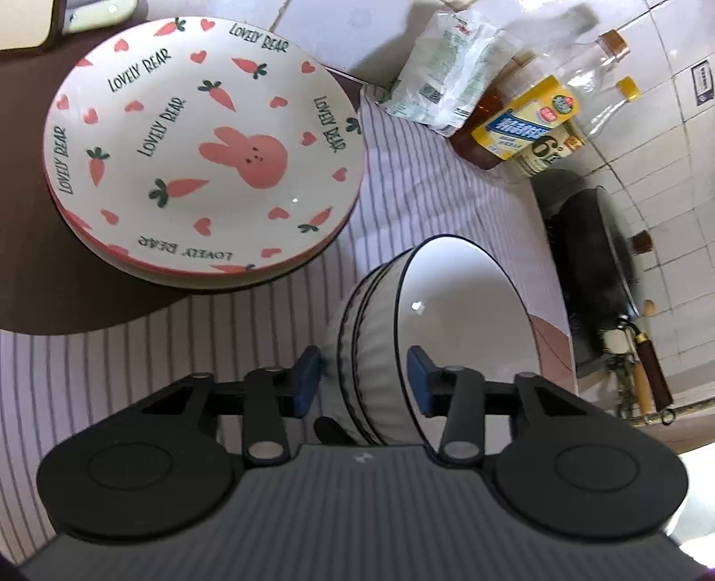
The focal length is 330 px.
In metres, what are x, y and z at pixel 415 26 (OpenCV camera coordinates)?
(0.054, -0.267, 0.267)

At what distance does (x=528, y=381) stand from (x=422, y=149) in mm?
300

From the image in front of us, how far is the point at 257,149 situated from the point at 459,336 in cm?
17.2

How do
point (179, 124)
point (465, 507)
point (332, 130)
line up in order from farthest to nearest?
point (332, 130)
point (179, 124)
point (465, 507)

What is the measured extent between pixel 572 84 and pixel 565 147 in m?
0.101

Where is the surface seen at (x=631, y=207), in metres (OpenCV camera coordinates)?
(0.699, -0.195, 0.636)

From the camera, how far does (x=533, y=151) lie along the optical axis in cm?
38.2

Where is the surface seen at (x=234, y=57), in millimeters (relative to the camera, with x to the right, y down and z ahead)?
(-97, -169, 193)

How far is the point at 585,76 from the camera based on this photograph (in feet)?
0.859

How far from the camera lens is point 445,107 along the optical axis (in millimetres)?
313

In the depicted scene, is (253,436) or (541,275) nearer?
(253,436)

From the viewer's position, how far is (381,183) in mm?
281

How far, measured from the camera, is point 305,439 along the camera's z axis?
17.8cm

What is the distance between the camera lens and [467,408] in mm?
76

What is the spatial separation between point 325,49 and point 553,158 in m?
0.322

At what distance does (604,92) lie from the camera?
29.1cm

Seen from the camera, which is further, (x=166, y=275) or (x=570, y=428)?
(x=166, y=275)

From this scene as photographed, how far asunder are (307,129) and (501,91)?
25.4 cm

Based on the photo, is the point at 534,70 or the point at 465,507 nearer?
the point at 465,507

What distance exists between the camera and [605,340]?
0.597 meters

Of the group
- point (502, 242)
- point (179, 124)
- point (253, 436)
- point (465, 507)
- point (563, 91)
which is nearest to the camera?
point (465, 507)

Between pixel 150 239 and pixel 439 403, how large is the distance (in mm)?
146

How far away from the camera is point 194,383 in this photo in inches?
3.32
